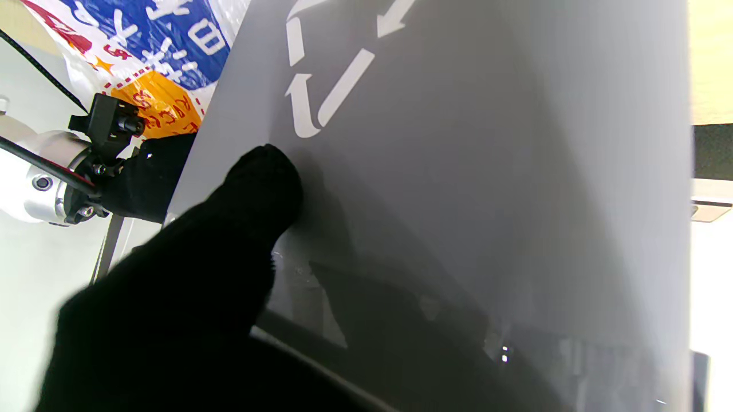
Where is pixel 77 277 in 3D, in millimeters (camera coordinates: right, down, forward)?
(-701, 165, 732)

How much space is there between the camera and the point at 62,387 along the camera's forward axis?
0.042 metres

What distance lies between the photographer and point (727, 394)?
33.0cm

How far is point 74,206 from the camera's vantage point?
0.875 ft

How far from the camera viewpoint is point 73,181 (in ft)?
0.838

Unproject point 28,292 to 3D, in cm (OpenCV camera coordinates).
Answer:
(-73.4, 18.0, 65.5)

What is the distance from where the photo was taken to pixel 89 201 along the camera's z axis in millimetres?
278

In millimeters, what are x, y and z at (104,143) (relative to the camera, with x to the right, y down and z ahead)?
(-237, -57, 274)

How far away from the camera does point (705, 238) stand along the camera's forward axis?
390 mm

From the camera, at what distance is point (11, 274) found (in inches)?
24.71

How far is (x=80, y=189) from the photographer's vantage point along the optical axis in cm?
26.4

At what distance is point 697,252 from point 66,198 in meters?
0.688

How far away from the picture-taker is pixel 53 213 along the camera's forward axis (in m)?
0.261

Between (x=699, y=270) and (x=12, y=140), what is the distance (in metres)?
0.731

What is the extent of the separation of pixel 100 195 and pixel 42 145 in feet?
0.186
